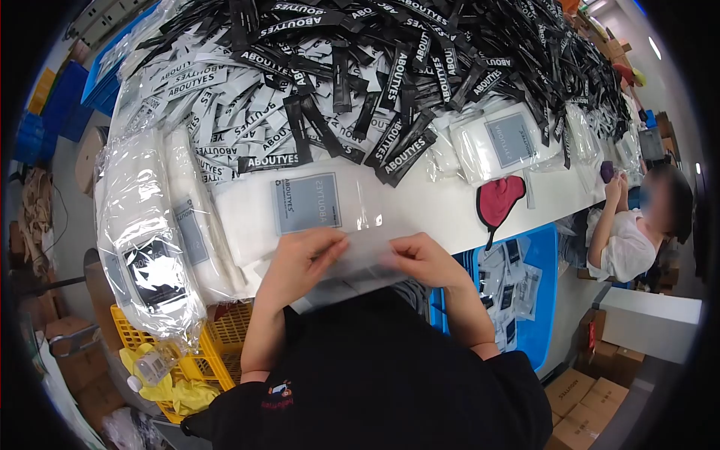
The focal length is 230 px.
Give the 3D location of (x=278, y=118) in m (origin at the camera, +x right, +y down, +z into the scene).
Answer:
(-0.119, -0.157, 0.298)

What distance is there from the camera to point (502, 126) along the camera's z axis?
326 millimetres

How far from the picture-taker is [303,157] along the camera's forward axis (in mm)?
352

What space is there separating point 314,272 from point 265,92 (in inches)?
10.46

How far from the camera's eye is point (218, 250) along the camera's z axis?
0.304 meters

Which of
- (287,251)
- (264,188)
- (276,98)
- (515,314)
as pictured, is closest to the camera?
(287,251)

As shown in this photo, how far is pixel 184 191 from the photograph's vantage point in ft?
0.891

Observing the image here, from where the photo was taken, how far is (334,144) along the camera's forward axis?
0.354 metres

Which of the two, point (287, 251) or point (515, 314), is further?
point (515, 314)

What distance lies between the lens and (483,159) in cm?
35.0

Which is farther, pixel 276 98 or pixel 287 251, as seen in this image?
pixel 276 98

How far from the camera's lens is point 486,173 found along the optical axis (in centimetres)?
35.5

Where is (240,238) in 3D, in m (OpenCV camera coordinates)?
(-0.186, 0.020, 0.327)

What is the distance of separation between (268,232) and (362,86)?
26.6 cm

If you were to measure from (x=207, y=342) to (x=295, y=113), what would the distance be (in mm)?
505

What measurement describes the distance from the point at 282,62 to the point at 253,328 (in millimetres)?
365

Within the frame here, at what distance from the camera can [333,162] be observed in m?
0.364

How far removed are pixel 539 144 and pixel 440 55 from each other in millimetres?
250

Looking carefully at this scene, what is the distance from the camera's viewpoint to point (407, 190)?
38.8cm

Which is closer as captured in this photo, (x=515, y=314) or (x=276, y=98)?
(x=276, y=98)

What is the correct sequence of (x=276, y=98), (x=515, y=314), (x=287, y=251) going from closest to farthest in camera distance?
1. (x=287, y=251)
2. (x=276, y=98)
3. (x=515, y=314)

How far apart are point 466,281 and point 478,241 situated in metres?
0.153

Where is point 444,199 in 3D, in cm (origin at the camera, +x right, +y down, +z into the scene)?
(15.4, -4.6, 40.0)
